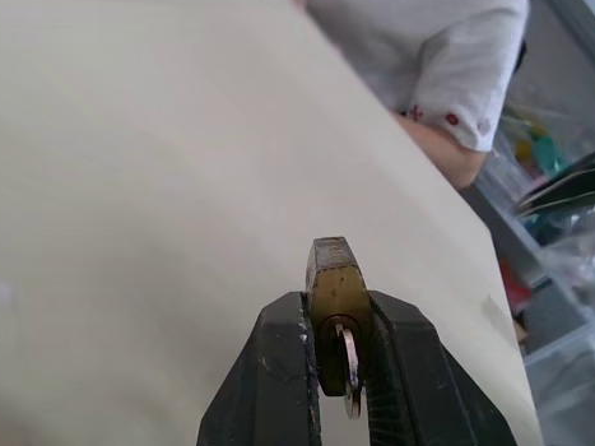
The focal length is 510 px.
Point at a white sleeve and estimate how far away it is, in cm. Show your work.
Location: (469, 60)
Edges: (422, 53), (509, 79)
Apparent span = sqrt((509 - 422)**2 + (79 - 53)**2) = 91 px
Real span ~ 13.0 cm
Distance from the camera = focal length * real span / apparent span = 510 * 13.0 / 91 = 72.9 cm
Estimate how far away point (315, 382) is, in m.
0.07
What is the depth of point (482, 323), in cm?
37.6
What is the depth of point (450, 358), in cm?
7.5
